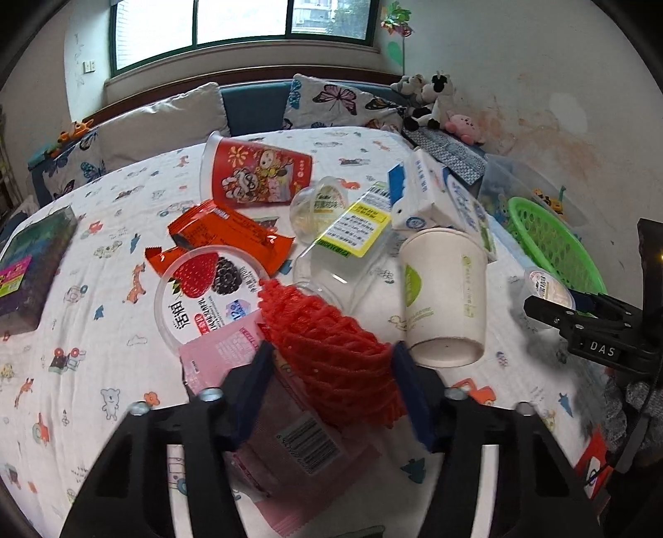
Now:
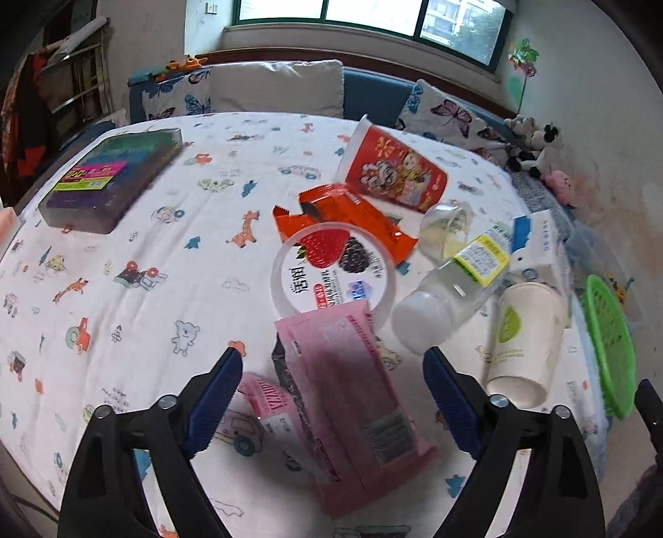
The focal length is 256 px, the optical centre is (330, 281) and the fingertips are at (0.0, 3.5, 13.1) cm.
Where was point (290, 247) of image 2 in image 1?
[165, 284]
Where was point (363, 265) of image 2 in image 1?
[236, 283]
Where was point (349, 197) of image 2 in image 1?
[217, 213]
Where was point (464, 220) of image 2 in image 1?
[337, 195]
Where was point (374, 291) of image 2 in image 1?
[251, 307]
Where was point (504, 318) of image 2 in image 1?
[405, 278]
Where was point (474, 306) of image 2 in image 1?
[364, 279]
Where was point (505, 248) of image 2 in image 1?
[384, 207]
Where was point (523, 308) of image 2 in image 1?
[420, 261]
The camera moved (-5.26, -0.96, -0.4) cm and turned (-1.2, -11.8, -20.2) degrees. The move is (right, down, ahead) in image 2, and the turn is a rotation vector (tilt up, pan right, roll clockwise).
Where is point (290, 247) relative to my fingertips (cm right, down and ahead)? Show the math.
In image 1: (165, 284)
Lens distortion: too large to triangulate
Depth by eye ≈ 18.6 cm
Right of the camera ≈ -3.0 cm
Down from the camera ≈ -2.6 cm
Offset = (right, down, depth) - fingertips = (-3.0, -2.6, 18.6) - (0.0, 3.5, 13.1) = (-3.0, -6.1, 5.5) cm
Between the fingers? no
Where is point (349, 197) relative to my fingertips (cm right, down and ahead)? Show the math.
In image 1: (217, 213)
Lens distortion: too large to triangulate
Depth by eye ≈ 23.7 cm
Right of the camera ≈ 1.8 cm
Down from the camera ≈ -8.2 cm
Offset = (right, down, depth) - fingertips = (1.8, -8.2, 23.7) - (0.0, 3.5, 13.1) = (1.8, -11.7, 10.6) cm
Between the fingers? no
